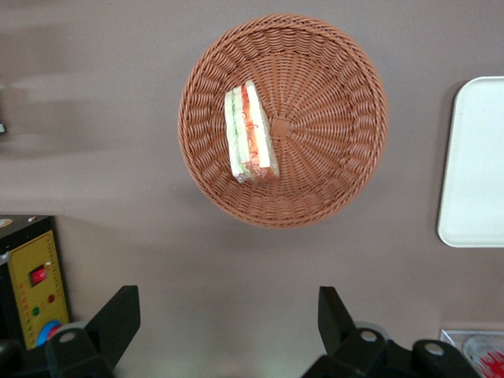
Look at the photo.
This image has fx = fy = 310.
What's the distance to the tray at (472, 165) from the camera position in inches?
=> 18.7
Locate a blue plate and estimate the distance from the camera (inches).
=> not in the image
